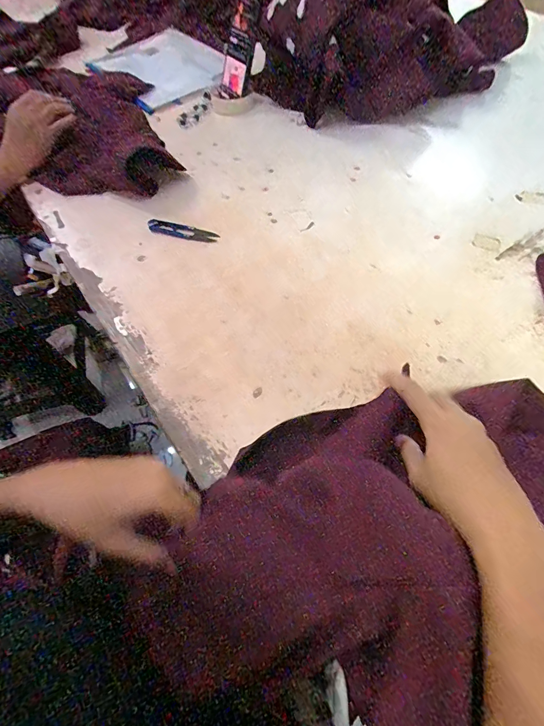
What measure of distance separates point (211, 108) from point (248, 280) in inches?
18.03

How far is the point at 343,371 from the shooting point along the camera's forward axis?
1.237ft

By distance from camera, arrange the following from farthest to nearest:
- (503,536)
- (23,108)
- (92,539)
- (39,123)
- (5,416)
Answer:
(5,416), (39,123), (23,108), (92,539), (503,536)

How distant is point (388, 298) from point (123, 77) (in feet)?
2.27

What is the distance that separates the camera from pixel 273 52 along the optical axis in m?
0.64

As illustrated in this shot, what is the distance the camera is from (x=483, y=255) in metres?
0.45

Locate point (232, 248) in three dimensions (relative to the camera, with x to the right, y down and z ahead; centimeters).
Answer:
(-5.4, -15.3, 48.6)

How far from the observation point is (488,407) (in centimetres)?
32.3

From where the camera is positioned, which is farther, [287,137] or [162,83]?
[162,83]

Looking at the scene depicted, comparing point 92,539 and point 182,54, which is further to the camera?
point 182,54

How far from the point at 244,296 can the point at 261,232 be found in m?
0.13

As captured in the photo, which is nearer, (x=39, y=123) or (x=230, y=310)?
(x=230, y=310)

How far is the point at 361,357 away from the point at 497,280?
0.660 feet

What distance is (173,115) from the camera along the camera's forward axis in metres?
0.68

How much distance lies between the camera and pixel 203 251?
0.49m

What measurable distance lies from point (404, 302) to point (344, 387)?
0.433ft

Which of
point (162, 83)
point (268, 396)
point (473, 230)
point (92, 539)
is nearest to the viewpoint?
point (92, 539)

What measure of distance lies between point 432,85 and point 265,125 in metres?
0.29

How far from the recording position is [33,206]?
22.33 inches

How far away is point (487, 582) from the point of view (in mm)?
206

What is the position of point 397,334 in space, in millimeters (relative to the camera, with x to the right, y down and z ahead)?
(137, -31, 394)

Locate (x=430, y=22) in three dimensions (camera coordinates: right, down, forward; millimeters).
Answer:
(249, -532, 566)

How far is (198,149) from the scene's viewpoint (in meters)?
0.62
